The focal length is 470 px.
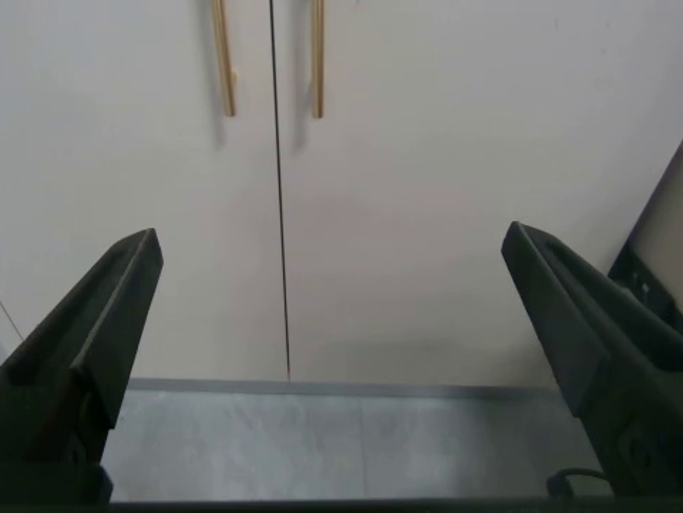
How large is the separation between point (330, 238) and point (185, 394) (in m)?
0.43

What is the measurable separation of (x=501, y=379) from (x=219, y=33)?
1.984 ft

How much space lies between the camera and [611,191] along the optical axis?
0.50 meters

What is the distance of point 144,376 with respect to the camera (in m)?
0.66

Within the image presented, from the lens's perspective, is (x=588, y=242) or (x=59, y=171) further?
(x=588, y=242)

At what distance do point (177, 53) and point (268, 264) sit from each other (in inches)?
9.55

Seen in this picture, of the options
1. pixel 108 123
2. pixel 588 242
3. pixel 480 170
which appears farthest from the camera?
pixel 588 242

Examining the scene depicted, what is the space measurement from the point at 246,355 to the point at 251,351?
0.01m

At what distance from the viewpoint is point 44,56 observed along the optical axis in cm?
36.6

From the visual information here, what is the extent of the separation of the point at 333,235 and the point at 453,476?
0.43 metres

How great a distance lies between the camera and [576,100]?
433 mm

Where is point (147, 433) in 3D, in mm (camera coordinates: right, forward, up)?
(-306, 701, -279)

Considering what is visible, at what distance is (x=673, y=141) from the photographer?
1.540 feet

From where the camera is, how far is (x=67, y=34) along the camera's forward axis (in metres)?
0.36

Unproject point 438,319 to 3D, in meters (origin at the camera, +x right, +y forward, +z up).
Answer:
(0.125, 0.616, -0.082)

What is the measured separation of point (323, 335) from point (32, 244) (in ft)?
1.21

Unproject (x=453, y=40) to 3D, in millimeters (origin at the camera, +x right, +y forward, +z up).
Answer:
(90, 388, 176)

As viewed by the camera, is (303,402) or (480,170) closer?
(480,170)

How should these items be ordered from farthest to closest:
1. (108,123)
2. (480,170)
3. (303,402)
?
(303,402), (480,170), (108,123)

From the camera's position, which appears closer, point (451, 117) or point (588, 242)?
point (451, 117)

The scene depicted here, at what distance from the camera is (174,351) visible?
621mm

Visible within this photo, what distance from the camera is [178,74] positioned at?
0.39 metres

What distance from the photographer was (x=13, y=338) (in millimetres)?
583
